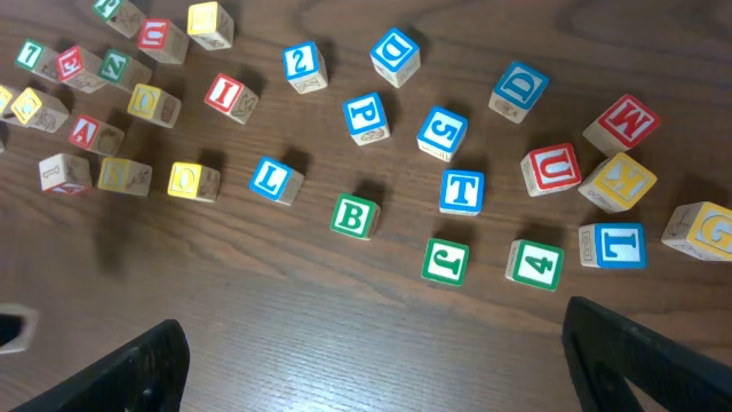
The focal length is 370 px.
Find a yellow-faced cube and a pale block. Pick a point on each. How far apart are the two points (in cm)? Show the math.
Yellow-faced cube: pixel (195, 177), depth ≈ 32.2 cm
Pale block: pixel (64, 172), depth ≈ 35.4 cm
Gap in the image plane ≈ 14.1 cm
Depth gap = 35.4 − 32.2 = 3.2 cm
Straight-line distance = √(gap in the image plane² + depth gap²) = √(14.1² + 3.2²) = 14.5 cm
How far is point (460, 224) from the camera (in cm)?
30.3
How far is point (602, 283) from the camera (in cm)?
27.7
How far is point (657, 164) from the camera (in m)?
0.280
